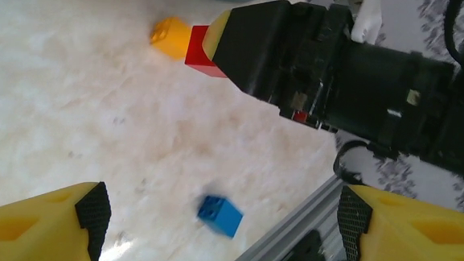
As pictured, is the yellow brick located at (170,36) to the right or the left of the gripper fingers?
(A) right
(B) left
(B)
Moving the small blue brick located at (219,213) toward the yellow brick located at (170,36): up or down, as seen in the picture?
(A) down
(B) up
(B)
